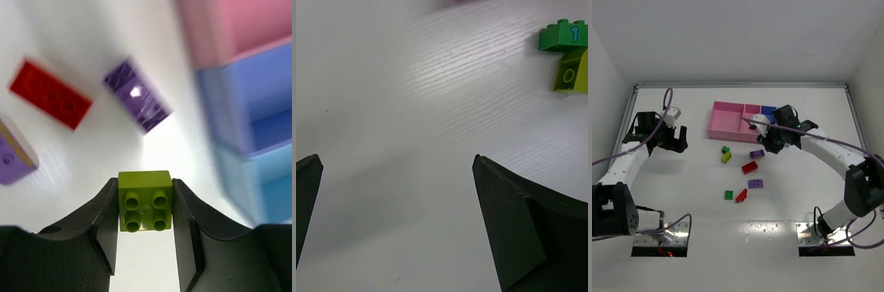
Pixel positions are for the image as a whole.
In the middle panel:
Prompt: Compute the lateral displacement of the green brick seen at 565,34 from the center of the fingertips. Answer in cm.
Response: I'd say 14.9 cm to the right.

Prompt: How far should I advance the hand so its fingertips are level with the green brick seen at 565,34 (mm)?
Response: Around 134 mm forward.

